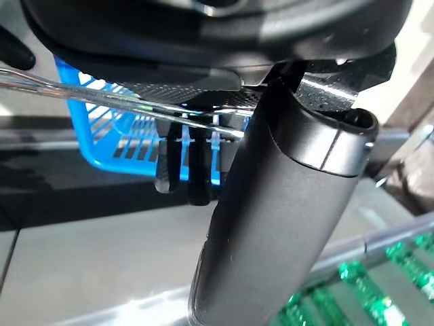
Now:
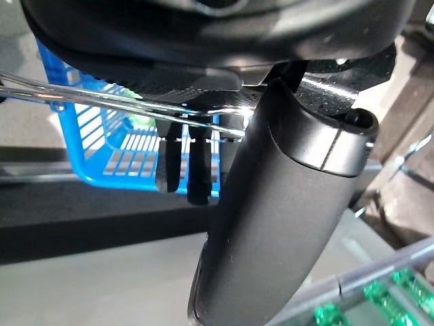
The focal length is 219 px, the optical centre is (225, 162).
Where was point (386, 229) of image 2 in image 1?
[407, 198]
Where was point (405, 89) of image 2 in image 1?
out of view
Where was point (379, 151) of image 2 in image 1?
[407, 119]
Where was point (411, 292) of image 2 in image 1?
out of view
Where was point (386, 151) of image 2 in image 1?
[414, 119]
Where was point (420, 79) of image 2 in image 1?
out of view
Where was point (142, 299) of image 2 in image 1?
[175, 255]
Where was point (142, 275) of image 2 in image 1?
[173, 234]
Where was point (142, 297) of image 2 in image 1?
[174, 253]
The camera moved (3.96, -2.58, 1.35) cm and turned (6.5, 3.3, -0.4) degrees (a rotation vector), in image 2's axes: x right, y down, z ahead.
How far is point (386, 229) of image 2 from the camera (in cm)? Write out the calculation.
In image 1: (407, 198)
Lens distortion: small
Without the rotation = (407, 198) rotated by (-6.5, -3.3, 0.4) degrees = (390, 223)
Disparity in y = 223 - 229 = -6 px, too small to triangulate
Depth ~ 135.4 cm
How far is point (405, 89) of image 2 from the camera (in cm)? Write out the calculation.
In image 1: out of view, so can't triangulate
Depth ~ 105.7 cm
